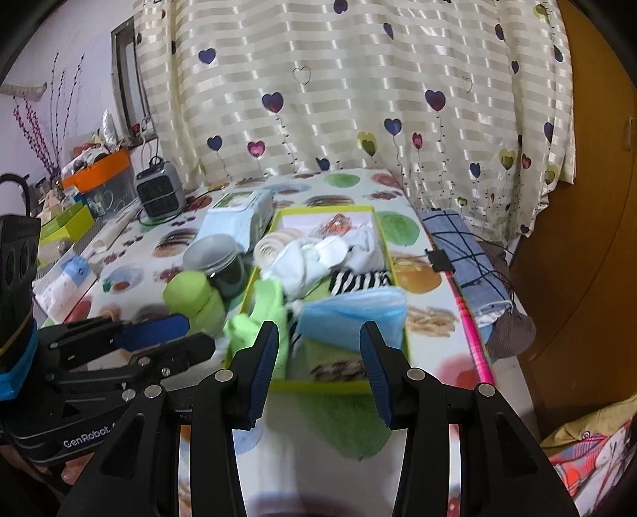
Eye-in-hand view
Question: is the surface at (398, 366) nearer to camera compared to the surface at (291, 150)
Answer: Yes

Question: is the surface at (370, 317) nearer to camera compared to the surface at (471, 247)
Answer: Yes

Question: is the surface at (321, 399) nearer to camera compared to the surface at (471, 315)
Answer: Yes

Question: The surface at (401, 361) is how far from the camera, in meters?
Answer: I'd estimate 0.086 m.

